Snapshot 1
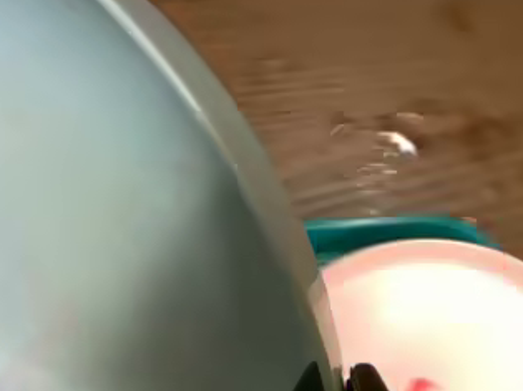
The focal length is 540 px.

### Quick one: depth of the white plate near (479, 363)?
approx. 10.0 inches

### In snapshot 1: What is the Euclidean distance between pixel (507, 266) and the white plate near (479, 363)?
approx. 2.0 inches

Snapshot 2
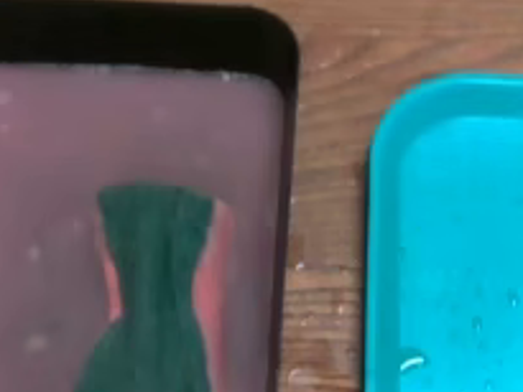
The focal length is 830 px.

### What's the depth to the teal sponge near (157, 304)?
approx. 12.4 inches

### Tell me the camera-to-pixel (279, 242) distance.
approx. 13.8 inches

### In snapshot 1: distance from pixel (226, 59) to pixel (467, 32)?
approx. 5.3 inches

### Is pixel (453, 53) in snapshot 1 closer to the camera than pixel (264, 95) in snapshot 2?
yes

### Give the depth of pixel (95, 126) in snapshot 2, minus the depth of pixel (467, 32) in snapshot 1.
4.1 inches

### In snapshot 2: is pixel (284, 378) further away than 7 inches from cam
yes

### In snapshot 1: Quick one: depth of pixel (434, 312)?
approx. 10.1 inches

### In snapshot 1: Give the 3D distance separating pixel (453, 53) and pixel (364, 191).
approx. 3.6 inches

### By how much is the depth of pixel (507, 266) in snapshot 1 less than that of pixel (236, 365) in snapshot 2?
3.4 inches

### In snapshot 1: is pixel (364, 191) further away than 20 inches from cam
no

